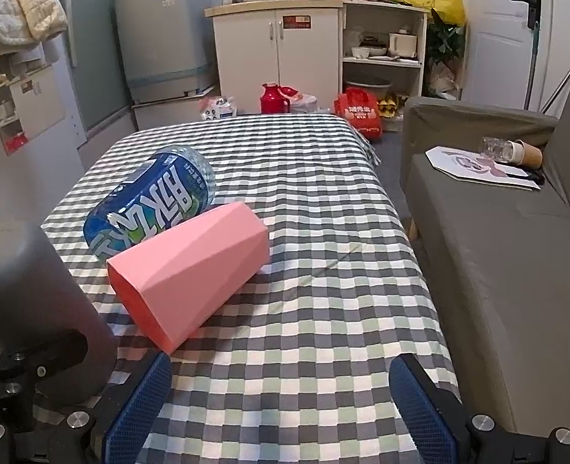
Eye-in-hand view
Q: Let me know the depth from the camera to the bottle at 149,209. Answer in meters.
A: 0.212 meters, roughly.
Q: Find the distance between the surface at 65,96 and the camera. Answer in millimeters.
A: Somewhere near 1193 millimeters.
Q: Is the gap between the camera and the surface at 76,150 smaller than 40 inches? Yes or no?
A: No.
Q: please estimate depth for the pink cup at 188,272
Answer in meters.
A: About 0.166 meters.
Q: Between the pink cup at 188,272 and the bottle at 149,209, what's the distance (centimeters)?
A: I get 7.4 centimeters.
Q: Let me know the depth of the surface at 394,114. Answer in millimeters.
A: Approximately 1794 millimeters.
